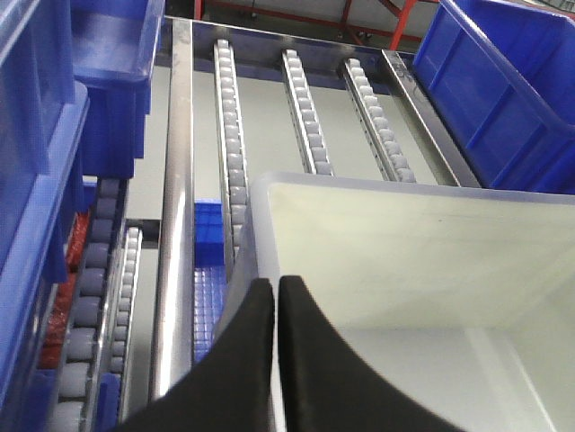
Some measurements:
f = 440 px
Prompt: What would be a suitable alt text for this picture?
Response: An empty pale bin sits on a rack with metal roller tracks, with blue bins nearby.

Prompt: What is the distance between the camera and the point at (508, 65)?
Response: 757 mm

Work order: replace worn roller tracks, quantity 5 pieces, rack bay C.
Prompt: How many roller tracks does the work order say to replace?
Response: The work order says to replace 5 pieces.

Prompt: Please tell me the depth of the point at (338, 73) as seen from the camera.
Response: 1050 mm

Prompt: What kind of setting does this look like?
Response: It looks like a storage rack with roller tracks for holding plastic bins.

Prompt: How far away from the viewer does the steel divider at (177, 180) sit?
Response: 599 mm

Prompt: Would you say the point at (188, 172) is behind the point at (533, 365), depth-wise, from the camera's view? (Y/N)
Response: Y

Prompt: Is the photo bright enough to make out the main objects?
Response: Yes, the light is good enough to see the main objects clearly.

